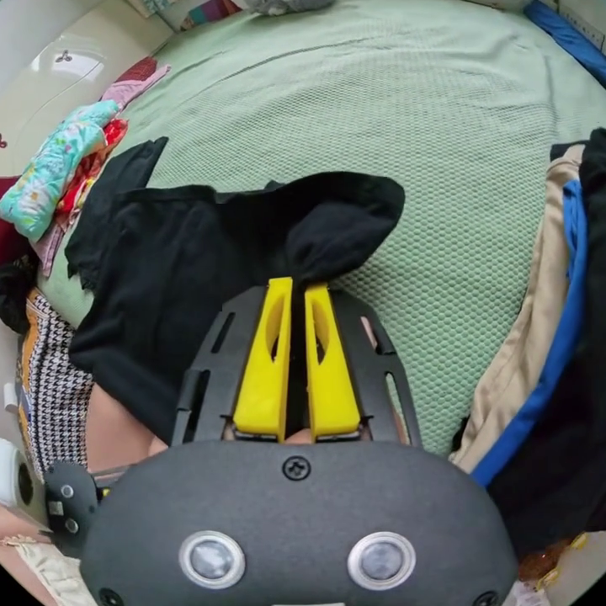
Q: Find the depth of the point at (177,292). Report lengths in inches. Leave out the unit.
A: 11.5
Q: Find the depth of the black short sleeve shirt located at (185,259). Report lengths in inches. Leave out the unit.
A: 11.6
Q: Find the depth of the point at (417,474). Report lengths in inches. Leave out the unit.
A: 1.7
Q: Find the depth of the green bed located at (404,116). Report lengths in inches. Leave out the unit.
A: 9.6
Q: Find the depth of the point at (422,370). Report lengths in inches. Leave out the unit.
A: 7.9
Q: Find the depth of the point at (444,390). Report lengths in inches. Leave out the unit.
A: 7.5
